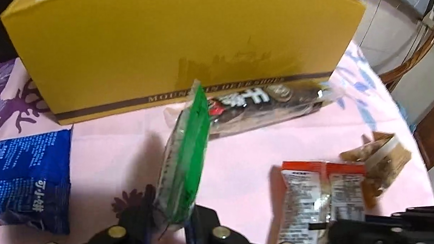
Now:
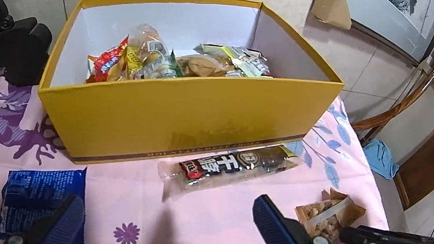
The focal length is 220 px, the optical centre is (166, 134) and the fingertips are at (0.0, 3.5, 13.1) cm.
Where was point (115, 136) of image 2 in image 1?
[104, 71]
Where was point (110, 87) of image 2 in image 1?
out of view
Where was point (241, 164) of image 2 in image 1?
[271, 97]
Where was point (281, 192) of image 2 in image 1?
[320, 136]
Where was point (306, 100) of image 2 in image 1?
[330, 19]
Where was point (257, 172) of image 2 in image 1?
[289, 113]
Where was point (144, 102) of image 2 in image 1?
[137, 11]
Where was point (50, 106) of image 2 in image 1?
[16, 36]
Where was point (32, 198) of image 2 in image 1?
[6, 169]
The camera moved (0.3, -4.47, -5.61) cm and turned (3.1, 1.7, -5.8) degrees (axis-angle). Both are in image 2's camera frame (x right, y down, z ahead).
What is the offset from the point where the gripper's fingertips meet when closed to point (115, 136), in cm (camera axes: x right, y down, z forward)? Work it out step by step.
Match in image 1: (104, 71)
Lens distortion: small
Corrected for the turn = (104, 71) rotated by (-3.1, -1.7, 5.8) degrees = (104, 77)
Parallax in y = 77 - 136 = -59 px
Pixels from centre = 77 - 134 = -57 px
Depth = (focal length * move down - pixels from centre * move ahead) / parallax = (220 * (-4.47) - (-57) * (-5.61)) / (-59) = (-983.4 - 319.77) / (-59) = -1303.17 / (-59) = 22.1 cm
Right of the camera = (x - centre x) * depth / focal length = (115 - 166) * 22.1 / 220 = -5.1 cm
Down from the camera = (y - centre y) * depth / focal length = (136 - 134) * 22.1 / 220 = 0.2 cm
Offset = (right, down, depth) - fingertips = (-5.1, 0.2, 22.1) - (0.0, 3.5, 13.1) = (-5.1, -3.3, 9.0) cm
Is that point where the fingertips would close? no
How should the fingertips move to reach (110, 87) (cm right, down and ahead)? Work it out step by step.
Match in image 1: out of view, so can't triangulate
Depth ~ 16.1 cm
Right of the camera ~ -4.3 cm
Down from the camera ~ -3.6 cm
Offset = (right, down, depth) - fingertips = (-4.3, -3.6, 16.1) - (0.0, 3.5, 13.1) = (-4.3, -7.1, 3.0) cm
Is that point where the fingertips would close? no
